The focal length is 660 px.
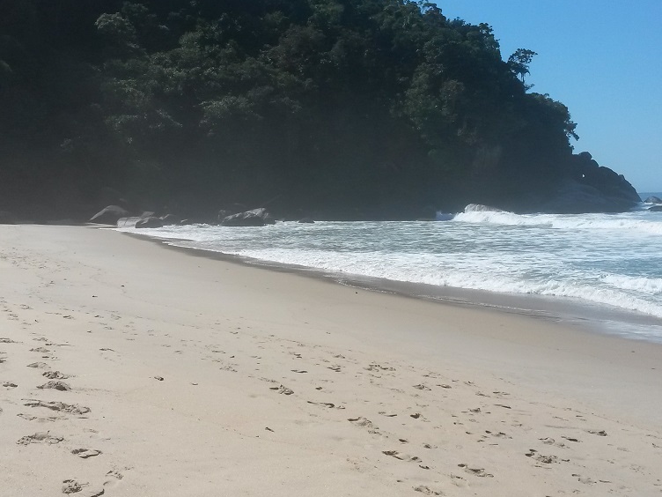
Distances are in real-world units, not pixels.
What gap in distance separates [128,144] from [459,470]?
92.7 feet

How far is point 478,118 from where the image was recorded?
40.6 meters

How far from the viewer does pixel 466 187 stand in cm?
4118

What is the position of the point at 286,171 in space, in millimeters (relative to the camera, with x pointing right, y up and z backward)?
(-2403, 4169, -35253)

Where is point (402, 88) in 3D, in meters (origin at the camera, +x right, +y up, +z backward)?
(4.54, 10.13, -41.43)

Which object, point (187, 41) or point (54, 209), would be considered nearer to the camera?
point (54, 209)

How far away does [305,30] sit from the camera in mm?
37736

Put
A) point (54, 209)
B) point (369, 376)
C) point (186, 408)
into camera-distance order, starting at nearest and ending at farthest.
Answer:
point (186, 408) → point (369, 376) → point (54, 209)

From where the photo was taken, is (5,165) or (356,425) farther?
(5,165)

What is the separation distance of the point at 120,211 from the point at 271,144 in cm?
1071

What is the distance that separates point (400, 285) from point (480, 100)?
32408mm

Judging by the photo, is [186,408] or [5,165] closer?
[186,408]

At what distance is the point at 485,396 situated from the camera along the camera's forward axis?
4790 millimetres

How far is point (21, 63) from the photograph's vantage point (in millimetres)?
30148

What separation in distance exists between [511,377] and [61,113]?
95.1 ft

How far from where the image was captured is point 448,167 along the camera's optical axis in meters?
40.0

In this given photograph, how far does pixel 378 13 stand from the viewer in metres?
43.0

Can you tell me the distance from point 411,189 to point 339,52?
9.16 m

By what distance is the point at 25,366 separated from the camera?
398 centimetres

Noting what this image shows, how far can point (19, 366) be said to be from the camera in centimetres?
397

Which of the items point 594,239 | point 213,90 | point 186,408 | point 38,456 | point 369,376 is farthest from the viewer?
point 213,90

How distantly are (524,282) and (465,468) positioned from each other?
25.1 feet

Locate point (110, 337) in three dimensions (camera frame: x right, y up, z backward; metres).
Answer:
(-1.78, -0.71, -5.26)
